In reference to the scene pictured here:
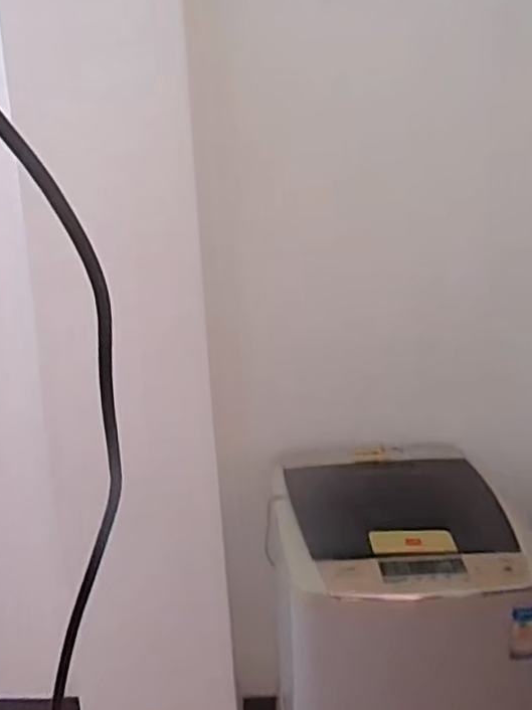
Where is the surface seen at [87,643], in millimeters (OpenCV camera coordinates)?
(-501, 787, 1833)

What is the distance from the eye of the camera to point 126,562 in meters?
1.82

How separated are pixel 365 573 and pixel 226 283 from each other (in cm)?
94.4

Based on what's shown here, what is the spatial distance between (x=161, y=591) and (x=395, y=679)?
0.65 meters

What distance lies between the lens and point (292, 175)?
1801 mm

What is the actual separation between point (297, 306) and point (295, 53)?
72.5 cm

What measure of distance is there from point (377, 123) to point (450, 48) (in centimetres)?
24.5

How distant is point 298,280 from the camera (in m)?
1.95

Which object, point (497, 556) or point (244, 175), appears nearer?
point (497, 556)

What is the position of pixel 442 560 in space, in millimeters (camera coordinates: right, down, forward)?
(339, 395, 1374)

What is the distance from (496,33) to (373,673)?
1.44 meters

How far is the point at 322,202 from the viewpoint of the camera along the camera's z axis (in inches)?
71.88

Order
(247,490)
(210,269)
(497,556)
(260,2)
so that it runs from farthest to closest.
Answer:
1. (247,490)
2. (210,269)
3. (260,2)
4. (497,556)

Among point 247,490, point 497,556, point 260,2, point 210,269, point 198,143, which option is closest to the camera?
point 497,556

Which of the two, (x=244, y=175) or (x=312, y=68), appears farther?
(x=244, y=175)

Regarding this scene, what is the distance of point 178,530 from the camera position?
5.840 feet

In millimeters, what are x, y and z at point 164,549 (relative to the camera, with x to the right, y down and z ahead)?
(-285, 519, 1798)

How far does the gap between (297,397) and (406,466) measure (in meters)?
0.51

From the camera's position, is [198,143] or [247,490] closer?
[198,143]

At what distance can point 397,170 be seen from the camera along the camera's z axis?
172.3cm

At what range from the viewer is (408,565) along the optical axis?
4.466ft

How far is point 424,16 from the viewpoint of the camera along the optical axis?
60.57 inches

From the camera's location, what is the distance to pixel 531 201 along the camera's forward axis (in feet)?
5.04
